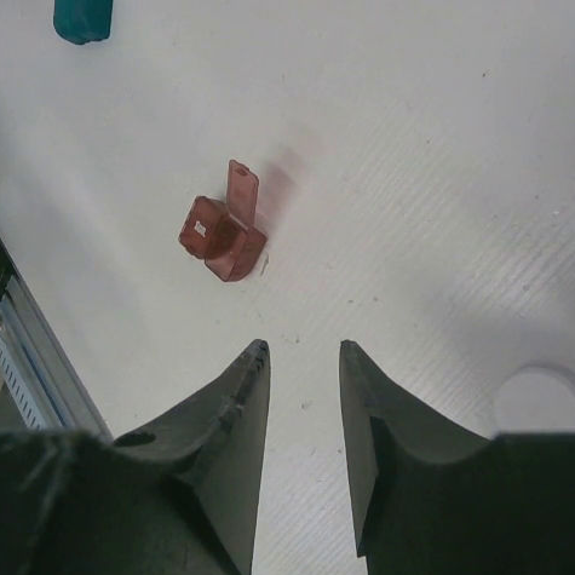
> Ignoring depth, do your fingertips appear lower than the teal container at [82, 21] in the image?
yes
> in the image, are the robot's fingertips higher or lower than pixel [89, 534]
higher
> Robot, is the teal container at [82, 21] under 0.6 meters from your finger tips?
yes
